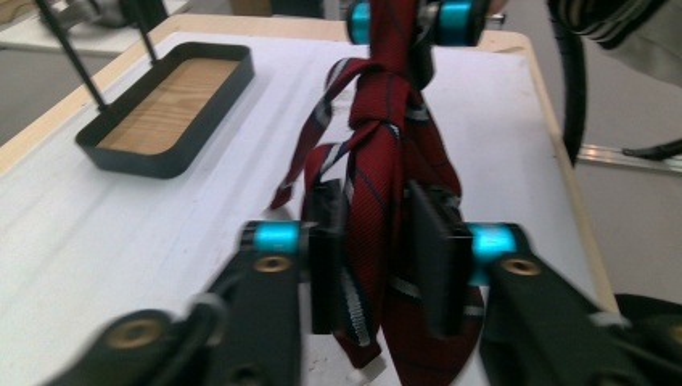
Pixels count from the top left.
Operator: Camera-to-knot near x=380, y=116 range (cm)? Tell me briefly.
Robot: Close to 9.5 cm.
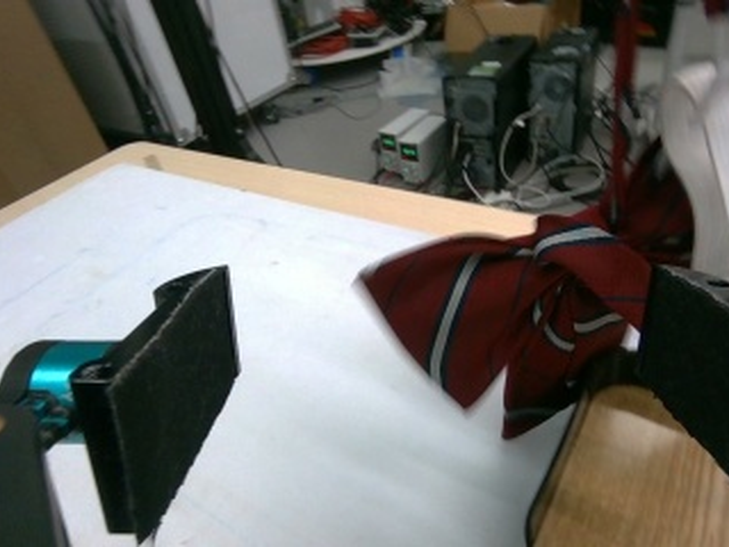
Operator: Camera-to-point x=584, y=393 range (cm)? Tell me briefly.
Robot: Close to 18.9 cm.
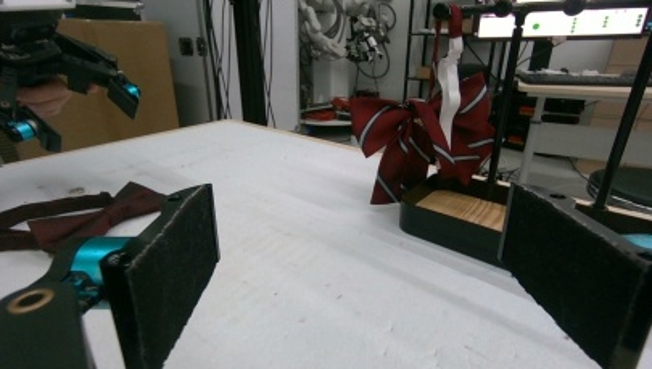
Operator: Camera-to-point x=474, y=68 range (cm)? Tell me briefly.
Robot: Close to 270.0 cm.
